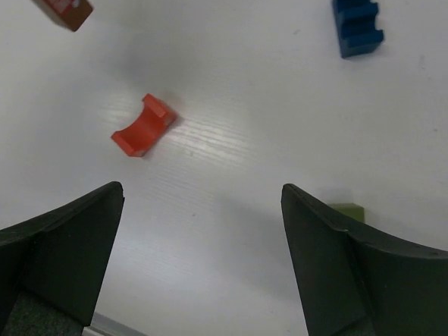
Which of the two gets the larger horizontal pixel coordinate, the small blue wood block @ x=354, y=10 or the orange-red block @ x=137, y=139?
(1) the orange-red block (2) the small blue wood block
(2) the small blue wood block
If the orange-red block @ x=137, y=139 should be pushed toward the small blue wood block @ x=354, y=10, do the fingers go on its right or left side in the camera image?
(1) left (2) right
(1) left
